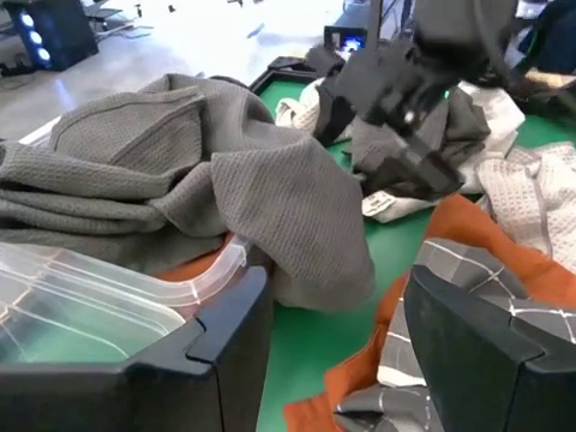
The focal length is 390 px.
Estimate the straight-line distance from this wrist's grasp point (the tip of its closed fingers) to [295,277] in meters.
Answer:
0.157

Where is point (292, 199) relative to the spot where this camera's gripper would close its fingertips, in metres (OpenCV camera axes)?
(-0.011, -0.031, 0.150)

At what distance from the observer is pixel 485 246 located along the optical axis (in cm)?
35.3

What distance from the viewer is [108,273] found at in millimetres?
239

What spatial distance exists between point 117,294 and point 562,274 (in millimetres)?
371

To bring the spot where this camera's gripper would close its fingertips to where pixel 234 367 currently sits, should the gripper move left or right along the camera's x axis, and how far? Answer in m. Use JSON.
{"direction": "left", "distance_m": 0.023}

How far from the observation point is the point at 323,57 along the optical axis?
0.359 m

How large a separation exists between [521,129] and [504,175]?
23.8 cm

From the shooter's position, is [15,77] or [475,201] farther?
[15,77]

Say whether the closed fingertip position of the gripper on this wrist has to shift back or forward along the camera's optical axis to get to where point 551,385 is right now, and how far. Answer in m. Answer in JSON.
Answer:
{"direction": "back", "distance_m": 0.059}

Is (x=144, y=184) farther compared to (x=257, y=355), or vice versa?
(x=144, y=184)

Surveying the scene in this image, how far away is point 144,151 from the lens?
0.291 m

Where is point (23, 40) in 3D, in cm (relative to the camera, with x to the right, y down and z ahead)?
(-205.5, -136.6, 307.5)

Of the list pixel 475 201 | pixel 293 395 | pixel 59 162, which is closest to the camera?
pixel 59 162

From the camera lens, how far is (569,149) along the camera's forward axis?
0.538 metres

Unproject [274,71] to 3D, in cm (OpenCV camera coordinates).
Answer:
(-2.7, -29.3, 79.0)

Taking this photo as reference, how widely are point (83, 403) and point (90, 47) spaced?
4022 millimetres

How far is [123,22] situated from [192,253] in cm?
441.2

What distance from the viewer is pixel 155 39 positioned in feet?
11.963

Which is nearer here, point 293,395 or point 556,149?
point 293,395

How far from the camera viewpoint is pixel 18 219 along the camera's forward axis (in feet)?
0.791

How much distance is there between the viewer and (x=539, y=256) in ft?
1.159

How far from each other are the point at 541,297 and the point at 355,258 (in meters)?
0.191

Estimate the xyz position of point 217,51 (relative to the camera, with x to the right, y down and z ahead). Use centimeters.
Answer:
(-59.5, -140.3, 332.9)

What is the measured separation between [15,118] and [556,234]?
3131 mm

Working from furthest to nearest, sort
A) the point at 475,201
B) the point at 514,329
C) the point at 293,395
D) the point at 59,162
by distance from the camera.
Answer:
the point at 475,201
the point at 293,395
the point at 59,162
the point at 514,329

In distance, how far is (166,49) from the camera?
3419 mm
